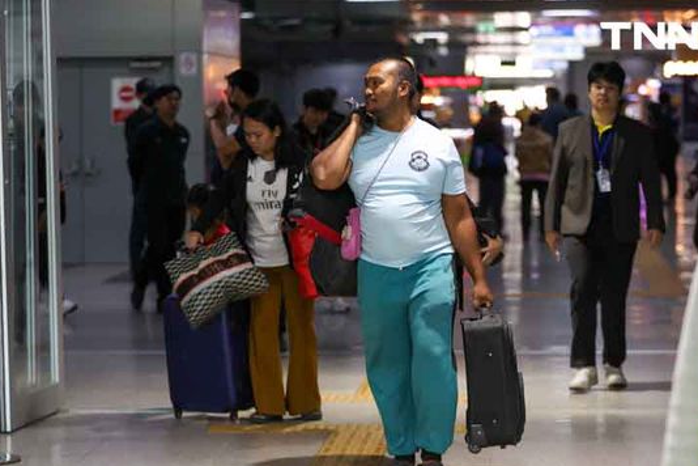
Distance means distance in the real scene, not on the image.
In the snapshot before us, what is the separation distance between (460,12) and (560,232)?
19968 mm

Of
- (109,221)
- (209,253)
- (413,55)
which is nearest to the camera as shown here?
(209,253)

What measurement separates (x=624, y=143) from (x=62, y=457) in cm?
365

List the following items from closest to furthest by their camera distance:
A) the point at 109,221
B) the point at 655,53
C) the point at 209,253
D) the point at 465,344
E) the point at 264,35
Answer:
the point at 465,344 < the point at 209,253 < the point at 655,53 < the point at 109,221 < the point at 264,35

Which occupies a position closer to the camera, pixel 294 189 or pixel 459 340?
pixel 294 189

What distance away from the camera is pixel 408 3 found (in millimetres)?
29608

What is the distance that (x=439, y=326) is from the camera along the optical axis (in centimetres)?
744

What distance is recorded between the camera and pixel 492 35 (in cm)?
3736

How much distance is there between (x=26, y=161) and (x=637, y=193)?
328cm

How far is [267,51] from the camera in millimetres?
34423

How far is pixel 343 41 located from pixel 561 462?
27020mm

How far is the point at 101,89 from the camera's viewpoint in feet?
64.8

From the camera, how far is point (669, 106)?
105 feet

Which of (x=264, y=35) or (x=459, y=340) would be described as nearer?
(x=459, y=340)

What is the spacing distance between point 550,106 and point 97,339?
1119cm

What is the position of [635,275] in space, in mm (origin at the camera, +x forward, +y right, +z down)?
(18370, 2812, 416)

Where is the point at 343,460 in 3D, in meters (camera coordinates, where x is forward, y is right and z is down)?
(8.25, -0.03, 1.00)

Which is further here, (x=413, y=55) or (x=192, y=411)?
(x=413, y=55)

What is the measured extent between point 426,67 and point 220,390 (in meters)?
33.2

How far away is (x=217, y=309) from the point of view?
905 cm

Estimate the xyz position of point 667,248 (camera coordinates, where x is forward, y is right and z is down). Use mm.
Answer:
(22026, 3741, 177)

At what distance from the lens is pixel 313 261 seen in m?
7.80

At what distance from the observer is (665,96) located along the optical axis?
2936cm
